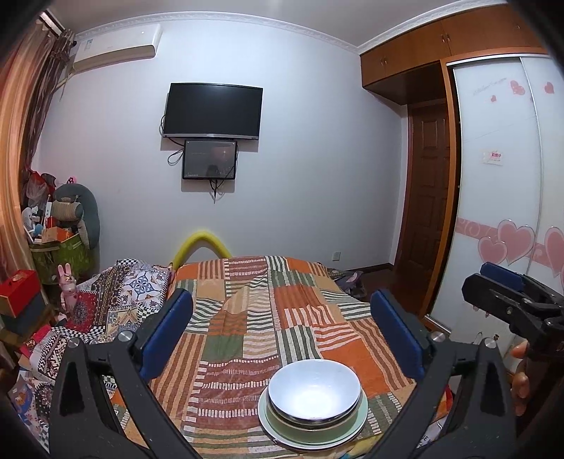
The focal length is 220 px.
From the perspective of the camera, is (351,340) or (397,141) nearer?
(351,340)

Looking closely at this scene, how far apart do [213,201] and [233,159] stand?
0.355 m

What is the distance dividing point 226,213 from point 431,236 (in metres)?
1.992

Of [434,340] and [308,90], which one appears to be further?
[308,90]

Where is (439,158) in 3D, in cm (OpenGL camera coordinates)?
(158.4, 70.5, -169.6)

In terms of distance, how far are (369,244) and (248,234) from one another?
1348 mm

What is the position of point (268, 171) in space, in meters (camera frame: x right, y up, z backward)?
(-0.121, 0.451, -1.689)

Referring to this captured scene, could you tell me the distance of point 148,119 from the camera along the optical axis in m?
1.253

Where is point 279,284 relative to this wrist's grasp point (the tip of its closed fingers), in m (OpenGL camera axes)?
(-0.017, -0.192, -0.722)

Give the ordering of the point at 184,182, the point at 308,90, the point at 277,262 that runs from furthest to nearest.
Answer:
the point at 308,90 > the point at 184,182 > the point at 277,262

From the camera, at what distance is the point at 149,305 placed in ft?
2.207

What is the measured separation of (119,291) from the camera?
0.666m

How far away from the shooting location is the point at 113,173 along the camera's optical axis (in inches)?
48.69

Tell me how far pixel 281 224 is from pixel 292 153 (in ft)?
1.989

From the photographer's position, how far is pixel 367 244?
226.2 cm

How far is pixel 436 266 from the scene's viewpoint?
4.038ft

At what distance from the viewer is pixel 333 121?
1790 mm

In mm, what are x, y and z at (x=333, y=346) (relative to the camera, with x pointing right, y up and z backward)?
(127, -297, -479)

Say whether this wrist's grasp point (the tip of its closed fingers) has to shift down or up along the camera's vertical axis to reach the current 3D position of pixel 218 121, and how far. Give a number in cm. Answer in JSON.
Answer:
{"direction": "up", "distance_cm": 80.6}

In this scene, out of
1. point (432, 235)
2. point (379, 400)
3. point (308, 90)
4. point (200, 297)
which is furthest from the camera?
point (432, 235)

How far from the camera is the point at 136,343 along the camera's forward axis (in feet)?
0.210

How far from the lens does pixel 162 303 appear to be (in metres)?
0.727

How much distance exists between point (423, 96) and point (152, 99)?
254.5 centimetres

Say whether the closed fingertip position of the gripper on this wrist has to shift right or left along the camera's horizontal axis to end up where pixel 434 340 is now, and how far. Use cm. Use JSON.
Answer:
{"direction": "right", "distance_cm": 6.3}

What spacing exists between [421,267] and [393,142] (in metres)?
1.429

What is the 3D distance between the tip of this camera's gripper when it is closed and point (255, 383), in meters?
0.370
